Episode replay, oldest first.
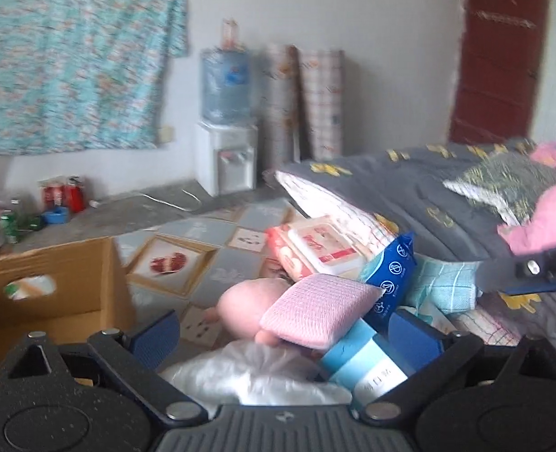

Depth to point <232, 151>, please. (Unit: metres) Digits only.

1.73

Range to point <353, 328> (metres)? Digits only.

0.30

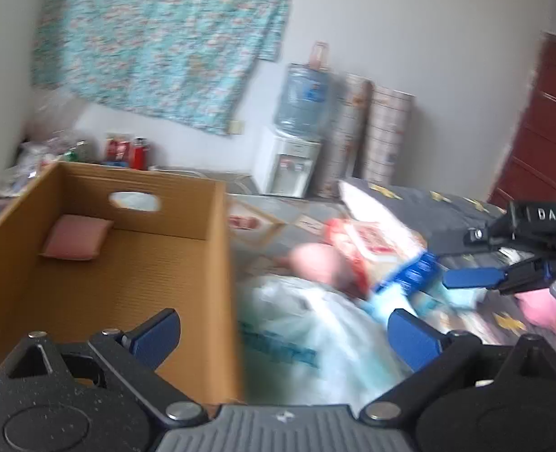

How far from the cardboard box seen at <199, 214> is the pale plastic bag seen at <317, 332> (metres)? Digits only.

0.30

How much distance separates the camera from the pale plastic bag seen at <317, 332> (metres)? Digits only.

0.31

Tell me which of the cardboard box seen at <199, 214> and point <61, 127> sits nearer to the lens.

cardboard box seen at <199, 214>

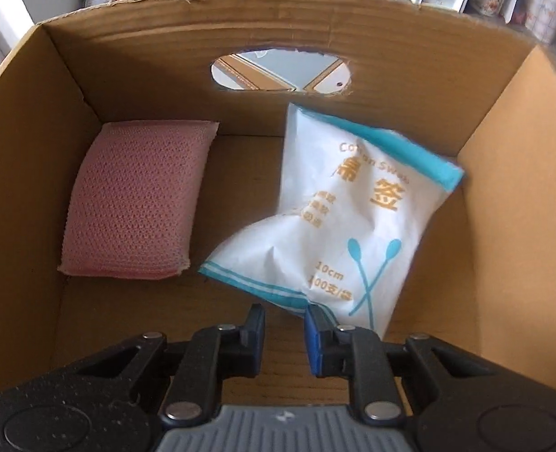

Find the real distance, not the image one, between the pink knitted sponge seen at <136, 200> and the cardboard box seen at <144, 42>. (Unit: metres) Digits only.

0.09

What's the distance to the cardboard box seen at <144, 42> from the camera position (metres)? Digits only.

0.16

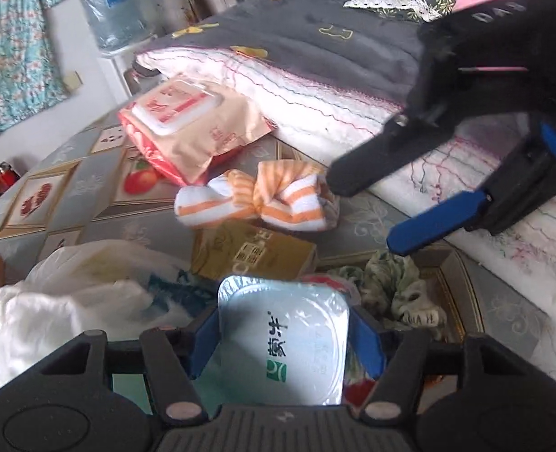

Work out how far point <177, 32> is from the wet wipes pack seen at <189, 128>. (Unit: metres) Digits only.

0.33

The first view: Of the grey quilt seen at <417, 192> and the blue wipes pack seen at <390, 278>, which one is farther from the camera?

grey quilt

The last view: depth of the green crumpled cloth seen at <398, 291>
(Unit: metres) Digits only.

0.19

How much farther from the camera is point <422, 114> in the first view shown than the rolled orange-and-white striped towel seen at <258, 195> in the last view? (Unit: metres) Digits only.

2.22

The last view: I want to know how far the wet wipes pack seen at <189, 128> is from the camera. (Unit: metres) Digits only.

0.31

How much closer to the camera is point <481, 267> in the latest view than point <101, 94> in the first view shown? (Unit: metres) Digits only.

1.29

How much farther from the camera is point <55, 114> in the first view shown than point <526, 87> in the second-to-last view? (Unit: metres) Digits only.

1.28

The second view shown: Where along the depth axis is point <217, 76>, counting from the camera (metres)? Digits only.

1.77

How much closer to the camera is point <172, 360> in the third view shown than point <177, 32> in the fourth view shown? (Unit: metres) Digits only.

0.42

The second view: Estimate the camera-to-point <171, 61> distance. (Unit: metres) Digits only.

1.66

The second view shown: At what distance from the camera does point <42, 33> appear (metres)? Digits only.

1.34

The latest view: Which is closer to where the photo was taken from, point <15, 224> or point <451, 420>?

point <451, 420>

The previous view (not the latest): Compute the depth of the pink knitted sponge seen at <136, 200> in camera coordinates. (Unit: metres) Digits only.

0.18

